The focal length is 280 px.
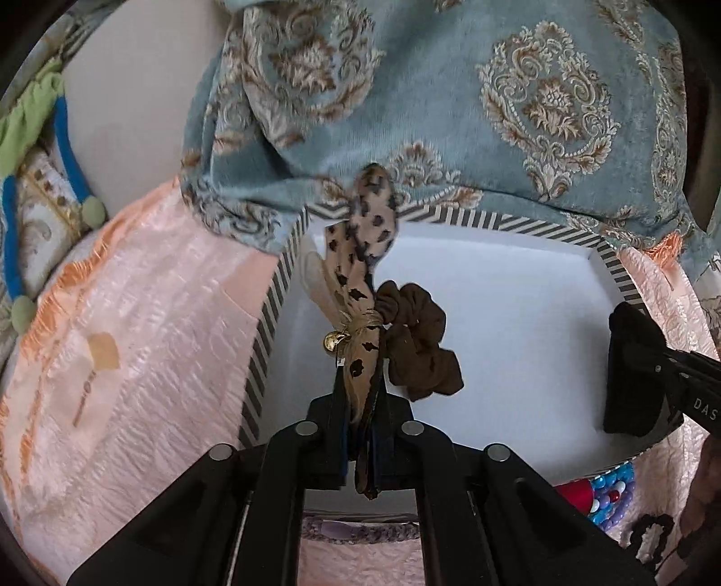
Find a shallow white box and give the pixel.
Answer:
(509, 289)

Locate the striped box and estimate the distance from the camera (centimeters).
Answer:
(496,221), 23.4 centimeters

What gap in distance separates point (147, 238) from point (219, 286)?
7.39 inches

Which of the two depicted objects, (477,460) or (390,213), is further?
(390,213)

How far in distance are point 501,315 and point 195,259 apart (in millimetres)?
297

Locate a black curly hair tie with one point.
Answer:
(654, 537)

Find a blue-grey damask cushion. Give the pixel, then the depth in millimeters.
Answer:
(451,99), 236 millimeters

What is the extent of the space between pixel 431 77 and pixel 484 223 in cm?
18.0

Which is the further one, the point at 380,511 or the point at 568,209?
the point at 568,209

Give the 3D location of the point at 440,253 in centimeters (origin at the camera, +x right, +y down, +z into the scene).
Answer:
(7.2, -4.4, 24.2)

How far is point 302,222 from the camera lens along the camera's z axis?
8.76 inches

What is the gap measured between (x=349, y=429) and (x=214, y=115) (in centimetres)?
35.0

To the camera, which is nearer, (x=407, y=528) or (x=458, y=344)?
(x=407, y=528)

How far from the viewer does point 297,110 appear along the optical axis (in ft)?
0.832

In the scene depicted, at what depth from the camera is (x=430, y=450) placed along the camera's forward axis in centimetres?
6.7

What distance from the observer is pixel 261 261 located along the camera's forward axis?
0.243 metres

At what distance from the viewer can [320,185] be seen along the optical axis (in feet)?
0.936

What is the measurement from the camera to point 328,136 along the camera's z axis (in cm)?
27.6

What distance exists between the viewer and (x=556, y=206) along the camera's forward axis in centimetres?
27.6

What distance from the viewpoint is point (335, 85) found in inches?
9.63

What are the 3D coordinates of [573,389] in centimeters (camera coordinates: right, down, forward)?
(16.1, 6.6, 15.6)
